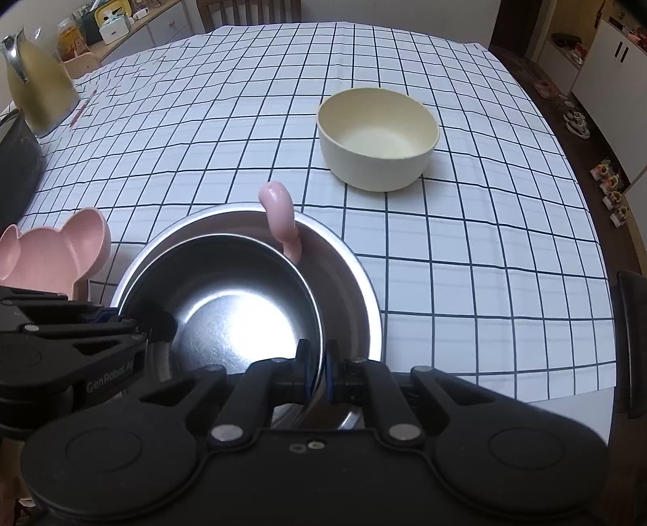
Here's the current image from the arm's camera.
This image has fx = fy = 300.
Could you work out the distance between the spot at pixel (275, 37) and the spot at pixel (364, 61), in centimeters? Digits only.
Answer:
20.6
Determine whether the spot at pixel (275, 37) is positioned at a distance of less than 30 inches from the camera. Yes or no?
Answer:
yes
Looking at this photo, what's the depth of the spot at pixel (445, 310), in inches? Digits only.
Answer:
8.9
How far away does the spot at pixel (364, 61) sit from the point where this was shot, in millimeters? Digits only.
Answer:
386
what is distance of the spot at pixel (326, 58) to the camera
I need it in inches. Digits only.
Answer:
15.5
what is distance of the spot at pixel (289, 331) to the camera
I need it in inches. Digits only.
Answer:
6.5
